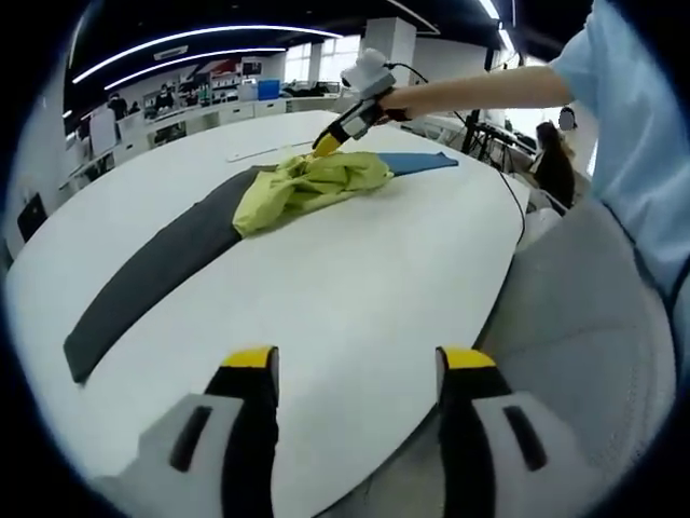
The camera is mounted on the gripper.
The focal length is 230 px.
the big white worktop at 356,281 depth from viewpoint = 22 cm
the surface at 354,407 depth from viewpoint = 14 cm
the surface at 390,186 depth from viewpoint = 40 cm
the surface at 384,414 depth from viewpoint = 13 cm
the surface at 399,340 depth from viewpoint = 18 cm
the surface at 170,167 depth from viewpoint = 43 cm
